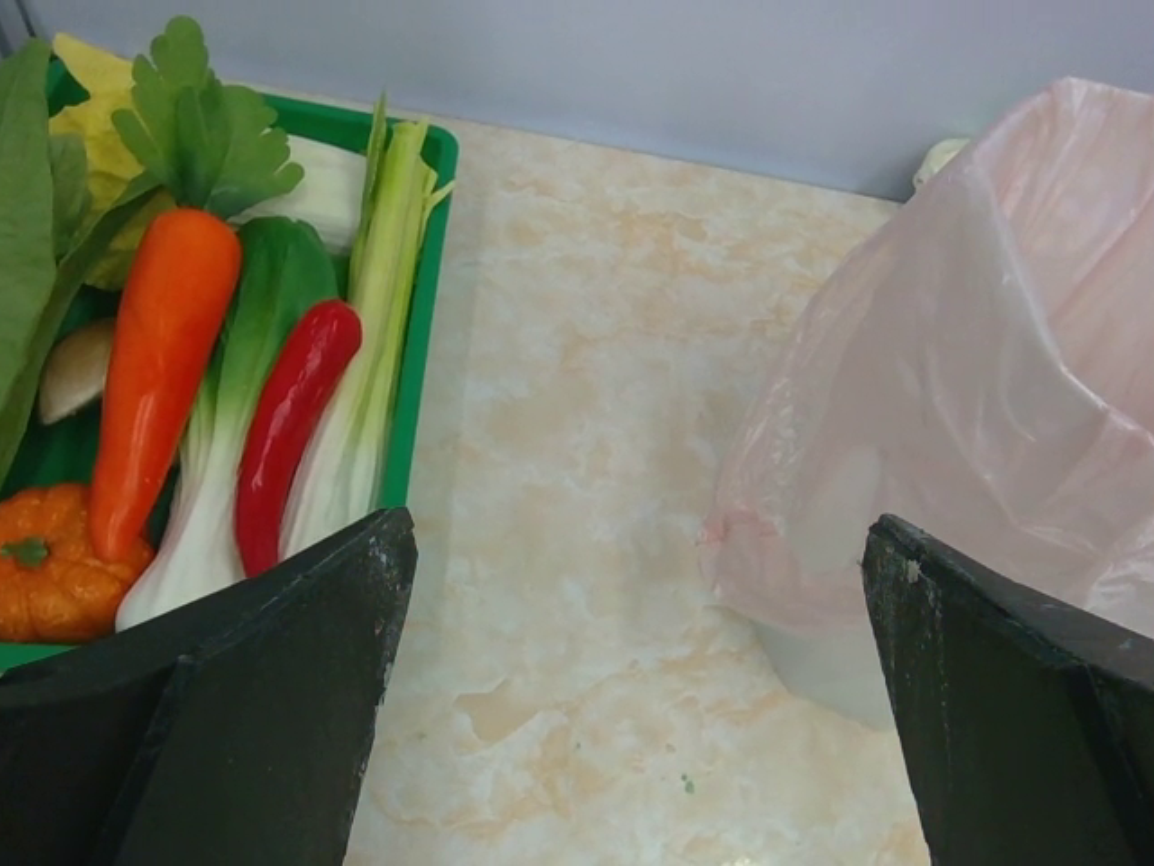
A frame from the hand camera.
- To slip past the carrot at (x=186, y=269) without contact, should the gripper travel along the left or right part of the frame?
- Right.
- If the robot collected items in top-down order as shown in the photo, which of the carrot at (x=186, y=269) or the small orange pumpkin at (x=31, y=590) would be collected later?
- The small orange pumpkin.
